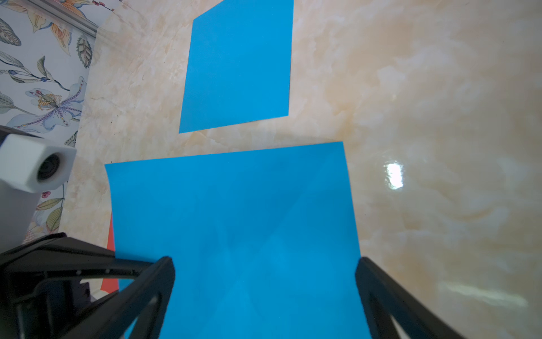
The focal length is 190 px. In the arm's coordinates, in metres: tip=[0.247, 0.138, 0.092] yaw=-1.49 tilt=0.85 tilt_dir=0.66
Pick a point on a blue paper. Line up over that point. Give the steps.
Blue paper: at (240, 57)
Where the gripper would land: (310, 250)
Error right in the image ~ -0.092 m
Error up in the image ~ 0.213 m
Image right, in the arm's axes = (cos(yaw), sin(yaw)) = (cos(-1.49), sin(-1.49)) = (0.081, -0.997)
Image up, in the arm's axes = (-sin(yaw), cos(yaw)) = (0.997, 0.081)
Move = error right * image right + error up * image up = -0.092 * (0.081, -0.997) + 0.213 * (0.997, 0.081) = (0.205, 0.109) m
Goal = tip + move = (0.247, 0.138) + (0.205, 0.109) = (0.452, 0.247) m
Length of the move = sqrt(0.205**2 + 0.109**2) = 0.232 m
Lined up before moving (within 0.02 m)? 0.232 >= 0.02, so no
